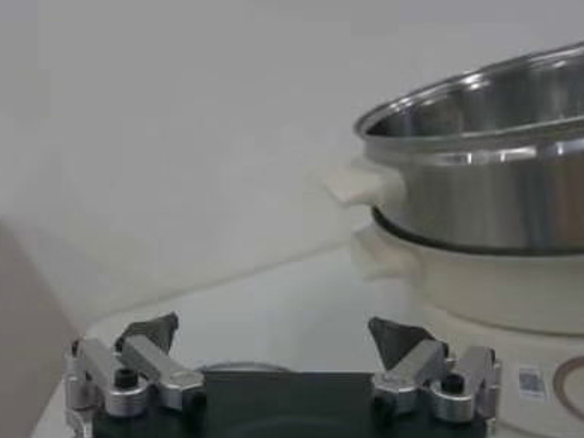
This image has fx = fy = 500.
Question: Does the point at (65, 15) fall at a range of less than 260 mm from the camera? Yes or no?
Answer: no

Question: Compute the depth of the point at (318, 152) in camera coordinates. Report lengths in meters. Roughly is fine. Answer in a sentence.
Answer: The estimated depth of the point at (318, 152) from the camera is 0.70 m.

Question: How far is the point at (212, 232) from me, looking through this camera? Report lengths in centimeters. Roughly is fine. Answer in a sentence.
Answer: The z-distance from the camera to the point at (212, 232) is 72 cm.

